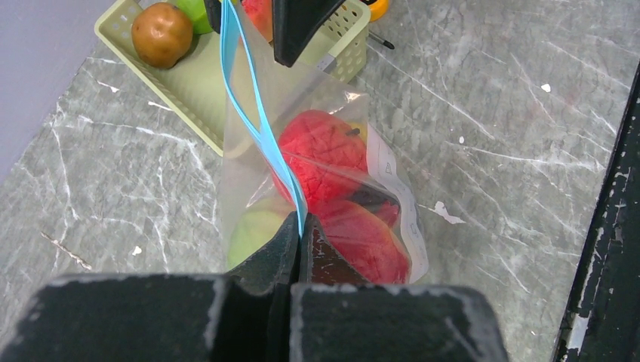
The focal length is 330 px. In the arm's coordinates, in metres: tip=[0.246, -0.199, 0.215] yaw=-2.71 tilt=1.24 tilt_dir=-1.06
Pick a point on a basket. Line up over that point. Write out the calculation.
Basket: pixel (183, 84)
Where the gripper would land: (357, 265)
Offset right in the picture ≈ -0.232 m
Offset up in the picture ≈ 0.246 m
Picture right, in the arm's axes = (cos(yaw), sin(yaw)) = (cos(-2.71), sin(-2.71)) = (-0.908, -0.418)
Picture up, in the arm's axes = (-sin(yaw), cos(yaw)) = (0.418, -0.908)
Move = offset right × picture right + offset up × picture up = -0.232 × (-0.908, -0.418) + 0.246 × (0.418, -0.908) = (0.313, -0.126) m
Goal = tip + move = (0.246, -0.199) + (0.313, -0.126) = (0.559, -0.325) m
Length of the move = √(0.313² + (-0.126)²) = 0.337 m
Lined up already (within 0.02 m)? 0.337 ≥ 0.02, so no
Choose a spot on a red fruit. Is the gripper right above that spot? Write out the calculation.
Red fruit: pixel (323, 147)
Where the gripper would land: (357, 265)
Offset right in the picture ≈ 0.000 m
Offset up in the picture ≈ 0.055 m
Picture right, in the arm's axes = (cos(yaw), sin(yaw)) = (cos(-2.71), sin(-2.71)) = (-0.908, -0.418)
Picture up, in the arm's axes = (-sin(yaw), cos(yaw)) = (0.418, -0.908)
Move = offset right × picture right + offset up × picture up = 0.000 × (-0.908, -0.418) + 0.055 × (0.418, -0.908) = (0.023, -0.050) m
Goal = tip + move = (0.246, -0.199) + (0.023, -0.050) = (0.269, -0.249) m
Length of the move = √(0.023² + (-0.050)²) = 0.055 m
Lined up (within 0.02 m)? 0.055 ≥ 0.02, so no
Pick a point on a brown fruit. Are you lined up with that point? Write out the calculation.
Brown fruit: pixel (163, 26)
Where the gripper would land: (357, 265)
Offset right in the picture ≈ -0.226 m
Offset up in the picture ≈ 0.287 m
Picture right, in the arm's axes = (cos(yaw), sin(yaw)) = (cos(-2.71), sin(-2.71)) = (-0.908, -0.418)
Picture up, in the arm's axes = (-sin(yaw), cos(yaw)) = (0.418, -0.908)
Move = offset right × picture right + offset up × picture up = -0.226 × (-0.908, -0.418) + 0.287 × (0.418, -0.908) = (0.325, -0.166) m
Goal = tip + move = (0.246, -0.199) + (0.325, -0.166) = (0.571, -0.365) m
Length of the move = √(0.325² + (-0.166)²) = 0.365 m
Lined up (within 0.02 m)? 0.365 ≥ 0.02, so no
